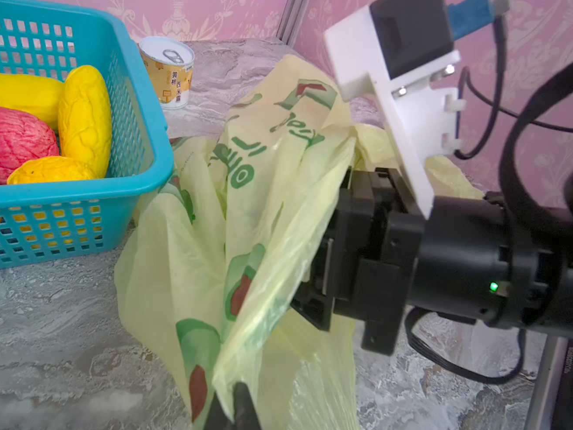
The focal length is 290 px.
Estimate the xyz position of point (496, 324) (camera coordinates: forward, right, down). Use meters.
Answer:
(0.153, 0.094, 0.048)

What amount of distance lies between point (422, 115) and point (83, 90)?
0.932 ft

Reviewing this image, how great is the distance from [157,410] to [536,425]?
33.8 cm

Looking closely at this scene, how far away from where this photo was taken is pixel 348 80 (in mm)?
140

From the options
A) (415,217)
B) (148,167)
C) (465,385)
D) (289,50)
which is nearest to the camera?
(415,217)

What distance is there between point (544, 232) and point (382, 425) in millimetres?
181

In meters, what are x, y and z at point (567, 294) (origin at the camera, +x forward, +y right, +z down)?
(0.142, 0.112, 0.031)

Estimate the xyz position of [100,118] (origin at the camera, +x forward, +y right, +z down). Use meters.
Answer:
(0.257, -0.178, -0.087)

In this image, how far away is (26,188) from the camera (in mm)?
149

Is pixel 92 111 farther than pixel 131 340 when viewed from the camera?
Yes

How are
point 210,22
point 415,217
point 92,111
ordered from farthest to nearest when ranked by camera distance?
point 210,22, point 92,111, point 415,217

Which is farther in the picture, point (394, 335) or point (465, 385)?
point (465, 385)

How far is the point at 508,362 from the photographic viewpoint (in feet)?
1.132

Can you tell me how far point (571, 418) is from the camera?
1.034 feet

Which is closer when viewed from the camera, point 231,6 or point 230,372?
point 230,372

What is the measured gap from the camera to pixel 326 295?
14.5 cm

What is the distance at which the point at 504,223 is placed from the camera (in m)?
0.155

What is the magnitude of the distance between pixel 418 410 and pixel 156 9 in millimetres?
672

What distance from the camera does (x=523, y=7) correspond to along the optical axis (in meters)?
0.562

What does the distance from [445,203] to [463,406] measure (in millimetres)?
222

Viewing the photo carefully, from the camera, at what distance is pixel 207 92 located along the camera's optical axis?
0.479 metres

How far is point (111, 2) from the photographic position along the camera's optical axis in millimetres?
464

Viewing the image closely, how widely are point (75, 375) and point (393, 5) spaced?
0.263 metres
